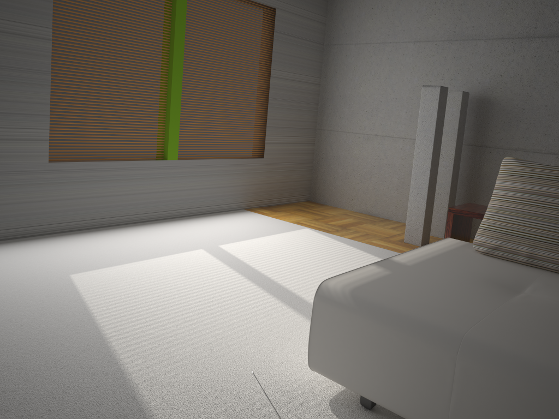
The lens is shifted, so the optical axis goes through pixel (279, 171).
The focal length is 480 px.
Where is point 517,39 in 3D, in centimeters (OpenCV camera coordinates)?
(261, -145, 529)

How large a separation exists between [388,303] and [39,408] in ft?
4.92

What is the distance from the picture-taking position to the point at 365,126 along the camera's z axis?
660 centimetres

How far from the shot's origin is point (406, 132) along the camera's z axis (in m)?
6.20

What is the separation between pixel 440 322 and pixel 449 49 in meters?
4.63

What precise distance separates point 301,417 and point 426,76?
4.85 meters

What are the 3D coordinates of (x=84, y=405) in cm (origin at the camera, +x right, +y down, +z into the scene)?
(-81, 98, 201)

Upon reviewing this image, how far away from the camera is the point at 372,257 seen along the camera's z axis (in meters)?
4.55

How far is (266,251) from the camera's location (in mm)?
4464

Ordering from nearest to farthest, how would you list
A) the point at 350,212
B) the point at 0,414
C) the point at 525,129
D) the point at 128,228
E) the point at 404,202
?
the point at 0,414
the point at 128,228
the point at 525,129
the point at 404,202
the point at 350,212

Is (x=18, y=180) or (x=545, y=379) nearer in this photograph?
(x=545, y=379)

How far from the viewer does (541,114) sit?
5.16m

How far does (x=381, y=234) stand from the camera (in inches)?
217

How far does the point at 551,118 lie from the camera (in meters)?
5.10

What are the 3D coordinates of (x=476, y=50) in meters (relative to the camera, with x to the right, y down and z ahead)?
(2.28, -1.39, 5.58)

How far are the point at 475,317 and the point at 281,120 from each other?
190 inches

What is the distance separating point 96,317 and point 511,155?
457cm

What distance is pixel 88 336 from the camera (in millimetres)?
2589

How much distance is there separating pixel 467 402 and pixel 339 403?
2.04 feet

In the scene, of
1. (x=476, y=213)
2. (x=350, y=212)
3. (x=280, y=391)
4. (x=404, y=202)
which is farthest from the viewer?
(x=350, y=212)

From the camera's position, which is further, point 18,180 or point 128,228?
point 128,228

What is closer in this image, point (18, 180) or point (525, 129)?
point (18, 180)

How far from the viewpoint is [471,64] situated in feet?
18.5
